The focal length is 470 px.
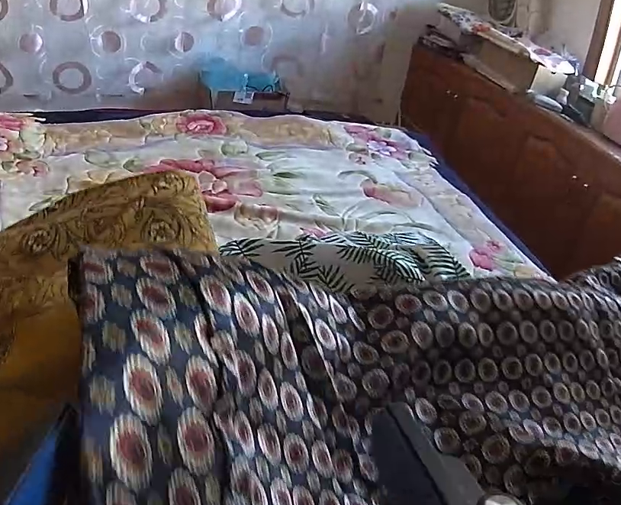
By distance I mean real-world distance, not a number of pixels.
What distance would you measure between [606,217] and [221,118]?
124.5cm

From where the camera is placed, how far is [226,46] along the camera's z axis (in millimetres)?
1813

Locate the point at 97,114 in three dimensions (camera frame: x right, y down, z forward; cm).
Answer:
(-56.6, -39.0, 115.2)

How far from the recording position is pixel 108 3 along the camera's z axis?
1.520 metres

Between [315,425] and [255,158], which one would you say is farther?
[255,158]

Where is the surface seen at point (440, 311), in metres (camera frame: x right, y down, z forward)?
(0.086, 0.037, 0.298)

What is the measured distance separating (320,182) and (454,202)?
0.369m

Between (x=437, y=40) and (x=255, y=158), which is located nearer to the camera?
(x=255, y=158)

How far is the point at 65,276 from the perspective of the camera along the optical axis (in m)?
0.210

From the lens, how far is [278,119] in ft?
4.439

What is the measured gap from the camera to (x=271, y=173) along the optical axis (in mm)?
1082

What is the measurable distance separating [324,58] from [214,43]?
1.609 feet

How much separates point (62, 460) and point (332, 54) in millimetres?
2111

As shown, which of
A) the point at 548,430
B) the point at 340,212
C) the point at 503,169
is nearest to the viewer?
the point at 548,430

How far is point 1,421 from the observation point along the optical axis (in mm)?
144

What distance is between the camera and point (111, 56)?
164.4 cm

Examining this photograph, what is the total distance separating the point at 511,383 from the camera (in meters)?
0.288

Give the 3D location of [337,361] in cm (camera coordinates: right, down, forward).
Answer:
(1.5, 5.8, 24.9)

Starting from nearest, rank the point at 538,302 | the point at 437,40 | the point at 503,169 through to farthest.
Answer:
the point at 538,302
the point at 503,169
the point at 437,40

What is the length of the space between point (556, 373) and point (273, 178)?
2.768ft

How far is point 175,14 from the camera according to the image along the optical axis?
165.9 centimetres

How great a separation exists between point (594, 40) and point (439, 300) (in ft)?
6.528

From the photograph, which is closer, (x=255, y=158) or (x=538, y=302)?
(x=538, y=302)
